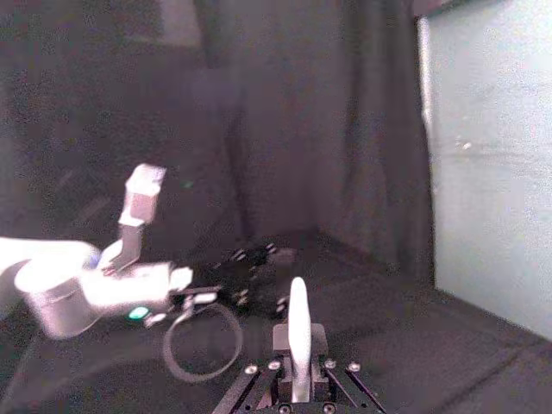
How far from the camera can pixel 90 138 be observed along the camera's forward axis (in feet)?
2.423

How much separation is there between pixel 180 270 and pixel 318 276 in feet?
0.994

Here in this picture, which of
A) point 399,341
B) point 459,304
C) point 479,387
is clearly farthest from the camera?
point 459,304

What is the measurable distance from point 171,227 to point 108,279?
46.4 centimetres

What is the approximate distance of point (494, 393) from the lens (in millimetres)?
340

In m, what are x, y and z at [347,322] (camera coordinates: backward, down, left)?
(-0.489, 0.165, -0.103)

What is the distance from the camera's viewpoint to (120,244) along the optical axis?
13.82 inches

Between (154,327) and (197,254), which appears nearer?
(154,327)

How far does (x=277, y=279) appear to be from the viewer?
65.0 centimetres

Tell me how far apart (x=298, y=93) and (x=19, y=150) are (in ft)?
2.067

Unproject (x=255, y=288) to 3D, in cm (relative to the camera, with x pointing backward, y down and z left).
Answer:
(-62.7, 14.9, 3.6)

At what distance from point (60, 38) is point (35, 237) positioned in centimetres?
43.4

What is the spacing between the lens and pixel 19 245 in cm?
40.6

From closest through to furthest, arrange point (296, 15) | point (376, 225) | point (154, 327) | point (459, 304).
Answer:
point (459, 304) < point (154, 327) < point (296, 15) < point (376, 225)

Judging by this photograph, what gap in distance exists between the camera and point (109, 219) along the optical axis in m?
0.790

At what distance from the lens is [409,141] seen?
2.735 feet

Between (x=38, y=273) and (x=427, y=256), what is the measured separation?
839 millimetres

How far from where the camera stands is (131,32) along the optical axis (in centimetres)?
70.5

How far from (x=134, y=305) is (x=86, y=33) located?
1.990 ft

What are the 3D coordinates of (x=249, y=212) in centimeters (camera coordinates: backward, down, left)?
(-88.1, 1.2, 6.7)

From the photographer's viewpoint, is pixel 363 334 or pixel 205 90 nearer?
pixel 363 334

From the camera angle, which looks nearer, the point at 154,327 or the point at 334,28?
the point at 154,327

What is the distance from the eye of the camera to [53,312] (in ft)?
1.184
